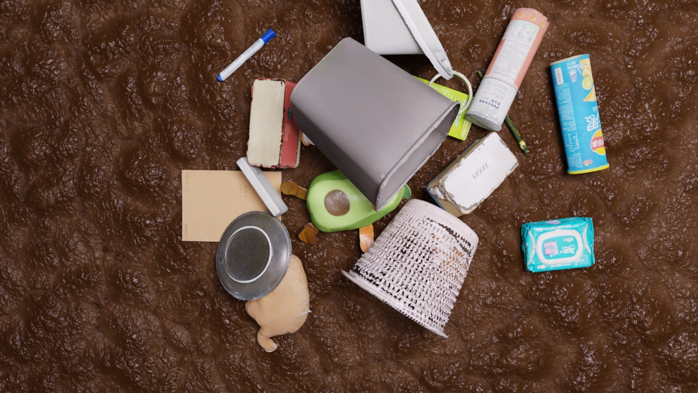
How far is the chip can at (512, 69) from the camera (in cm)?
91.9
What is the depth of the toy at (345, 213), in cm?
97.6
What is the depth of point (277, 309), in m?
0.979
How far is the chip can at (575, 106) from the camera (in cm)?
93.0
